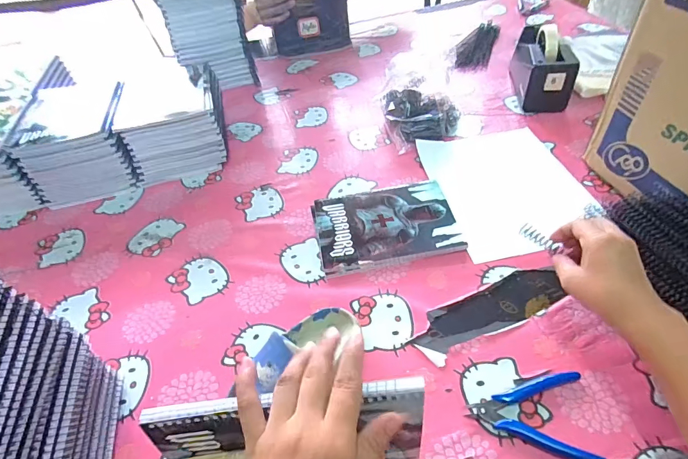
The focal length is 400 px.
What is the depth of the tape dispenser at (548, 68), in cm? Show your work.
Edges: (547, 24), (547, 113)
Real size ≈ 17.2 cm
Size in the image = 113 − 24 = 89 px
Depth = focal length × real size ÷ size in the image = 400 × 17.2 ÷ 89 = 77.3 cm
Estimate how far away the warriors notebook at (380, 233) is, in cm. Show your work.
Edges: (316, 240), (451, 212)
Real size ≈ 20.2 cm
Size in the image = √((451 − 316)² + (240 − 212)²) = 138 px
Depth = focal length × real size ÷ size in the image = 400 × 20.2 ÷ 138 = 58.6 cm
